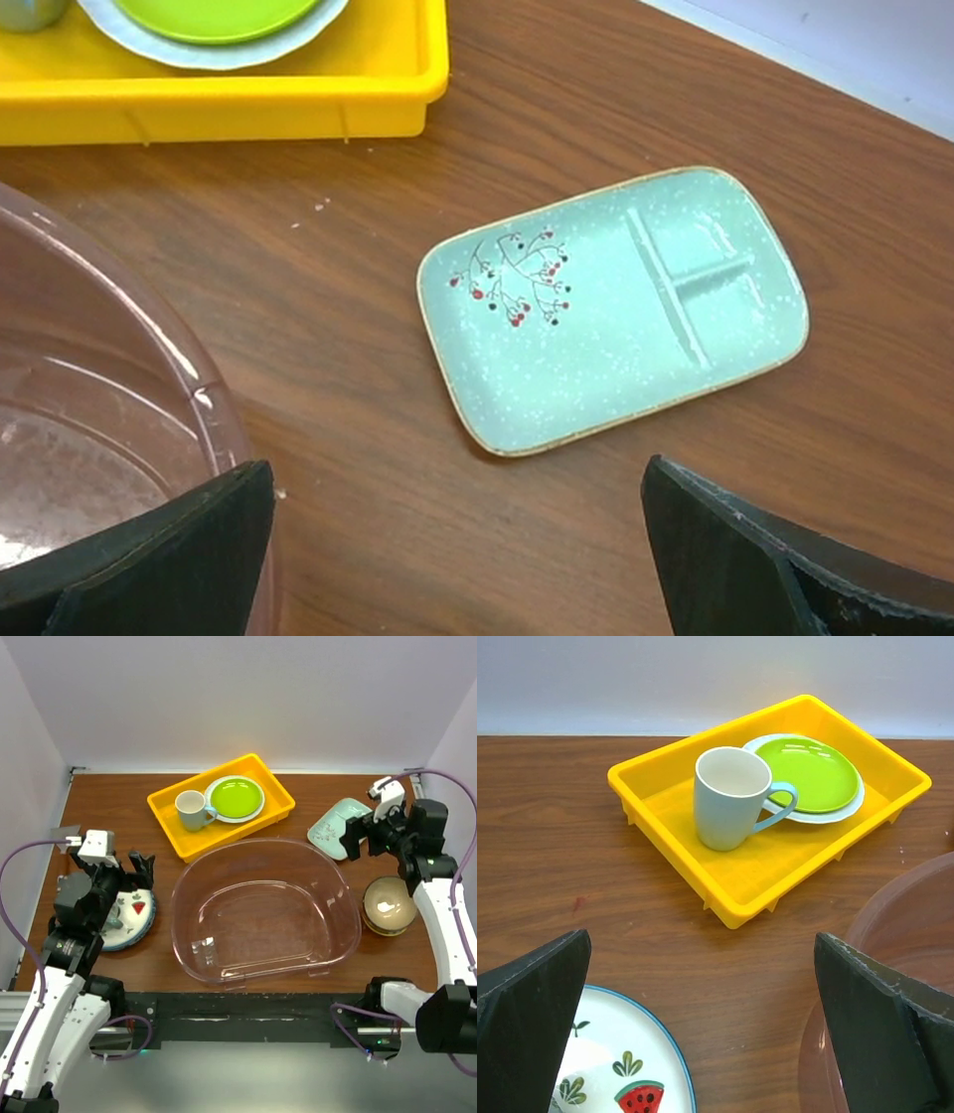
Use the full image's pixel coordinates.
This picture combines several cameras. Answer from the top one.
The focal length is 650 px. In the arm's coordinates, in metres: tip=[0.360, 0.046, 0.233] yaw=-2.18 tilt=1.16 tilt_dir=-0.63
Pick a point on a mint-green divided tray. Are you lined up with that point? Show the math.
Mint-green divided tray: at (613, 303)
Where the gripper would land if it went straight down: (438, 537)
Gap right in the image ≈ 0.104 m
Gap up in the image ≈ 0.138 m
Image right, in the arm's axes = (cos(yaw), sin(yaw)) = (cos(-2.18), sin(-2.18)) = (-0.572, -0.820)
Image up, in the arm's axes = (-sin(yaw), cos(yaw)) = (0.820, -0.572)
Move = gap right × image right + gap up × image up = 0.104 × (-0.572, -0.820) + 0.138 × (0.820, -0.572) = (0.054, -0.164) m
Target = tip + move = (0.360, 0.046) + (0.054, -0.164) = (0.414, -0.118) m
Distance to move = √(0.054² + (-0.164)²) = 0.173 m
Lined up (within 0.02 m)? 0.173 ≥ 0.02, so no
